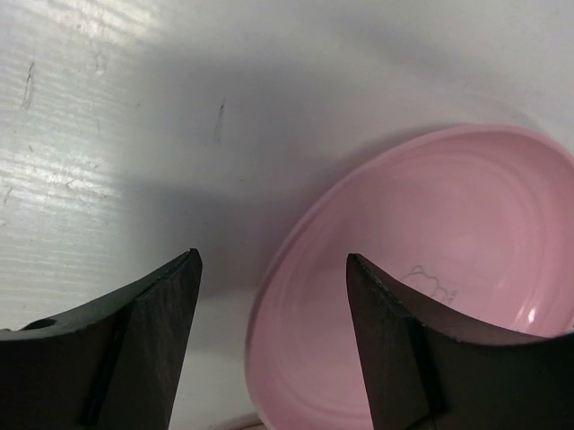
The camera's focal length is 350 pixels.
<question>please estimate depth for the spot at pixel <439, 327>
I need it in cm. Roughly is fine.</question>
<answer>7 centimetres</answer>
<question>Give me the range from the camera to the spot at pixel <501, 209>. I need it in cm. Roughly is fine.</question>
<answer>19 centimetres</answer>
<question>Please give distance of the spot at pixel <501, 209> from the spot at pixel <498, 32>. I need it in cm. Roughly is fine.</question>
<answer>9 centimetres</answer>
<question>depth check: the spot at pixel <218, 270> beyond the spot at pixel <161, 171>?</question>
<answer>yes</answer>
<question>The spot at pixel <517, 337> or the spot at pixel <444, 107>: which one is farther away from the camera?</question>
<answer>the spot at pixel <444, 107></answer>
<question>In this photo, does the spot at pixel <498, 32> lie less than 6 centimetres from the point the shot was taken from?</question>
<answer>no</answer>
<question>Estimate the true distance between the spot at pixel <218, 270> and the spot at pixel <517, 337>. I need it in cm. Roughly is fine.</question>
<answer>12 centimetres</answer>
